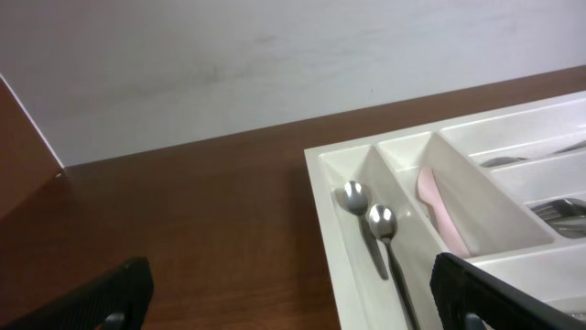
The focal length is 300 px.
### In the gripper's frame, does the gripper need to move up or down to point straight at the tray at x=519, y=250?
Down

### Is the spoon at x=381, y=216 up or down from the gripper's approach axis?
Down

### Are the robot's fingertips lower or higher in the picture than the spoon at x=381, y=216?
Lower

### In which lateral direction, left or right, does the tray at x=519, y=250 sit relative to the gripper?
Right

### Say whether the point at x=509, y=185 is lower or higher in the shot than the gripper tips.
Higher

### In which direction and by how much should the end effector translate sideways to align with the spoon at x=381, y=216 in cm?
9.1 centimetres right

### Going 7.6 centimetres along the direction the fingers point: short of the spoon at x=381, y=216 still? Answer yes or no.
Yes

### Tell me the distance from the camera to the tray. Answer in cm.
22.2 centimetres

